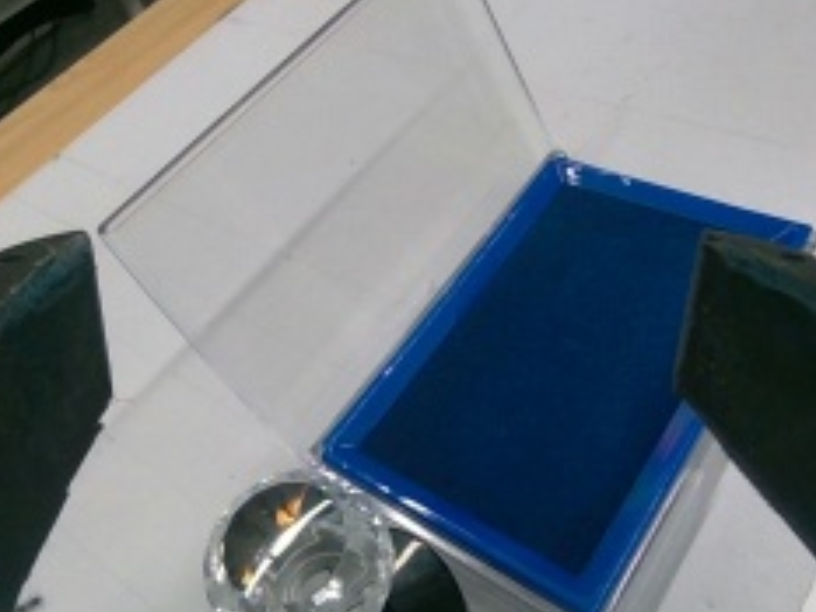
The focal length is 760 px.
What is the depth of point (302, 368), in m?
0.214
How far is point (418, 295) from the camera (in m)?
0.240
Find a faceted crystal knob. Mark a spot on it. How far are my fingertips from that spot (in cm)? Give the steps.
Where the fingertips would meet: pixel (388, 293), depth ≈ 10.8 cm
Faceted crystal knob: pixel (299, 557), depth ≈ 13.3 cm
Forward = object depth - fingertip depth = 13.3 - 10.8 = 2.5 cm
Right of the fingertips ≈ -1.4 cm
Down from the fingertips ≈ 4.5 cm
Total distance = sqrt(forward^2 + right^2 + down^2) = sqrt(2.5^2 + (-1.4)^2 + 4.5^2) = 5.3 cm
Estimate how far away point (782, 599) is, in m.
0.173
